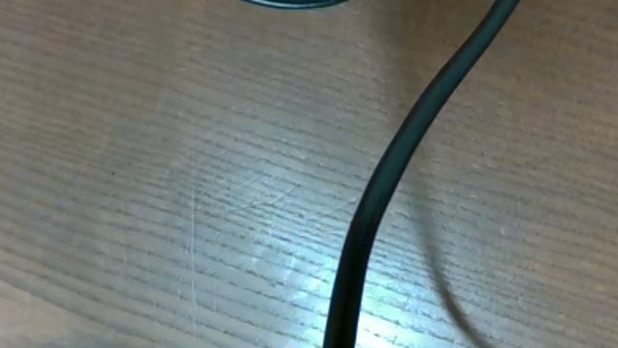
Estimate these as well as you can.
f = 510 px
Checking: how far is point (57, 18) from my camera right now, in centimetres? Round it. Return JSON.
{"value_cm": 19}
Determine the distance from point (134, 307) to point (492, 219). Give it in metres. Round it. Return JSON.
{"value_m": 0.15}
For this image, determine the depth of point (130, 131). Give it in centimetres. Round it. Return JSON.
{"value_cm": 20}
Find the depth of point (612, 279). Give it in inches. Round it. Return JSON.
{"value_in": 7}
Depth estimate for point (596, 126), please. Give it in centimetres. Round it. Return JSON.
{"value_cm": 17}
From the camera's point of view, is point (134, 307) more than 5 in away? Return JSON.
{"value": true}
